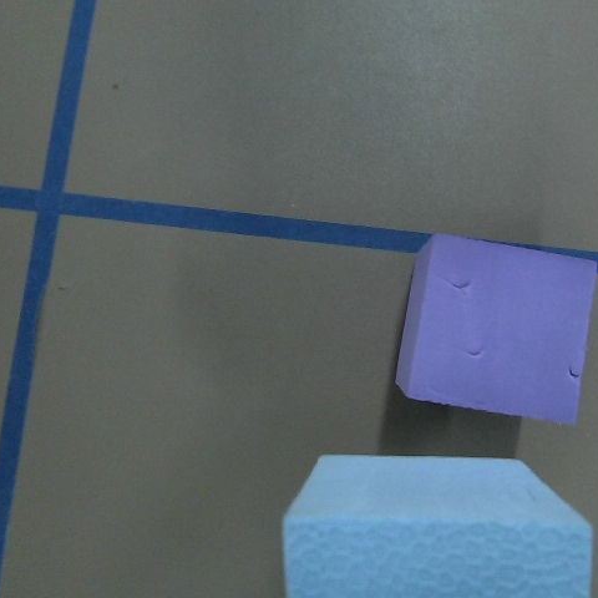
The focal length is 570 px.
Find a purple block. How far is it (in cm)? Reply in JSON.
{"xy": [493, 341], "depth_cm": 20.5}
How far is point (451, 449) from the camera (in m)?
0.26
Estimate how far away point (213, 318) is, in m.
0.26
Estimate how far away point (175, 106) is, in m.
0.27
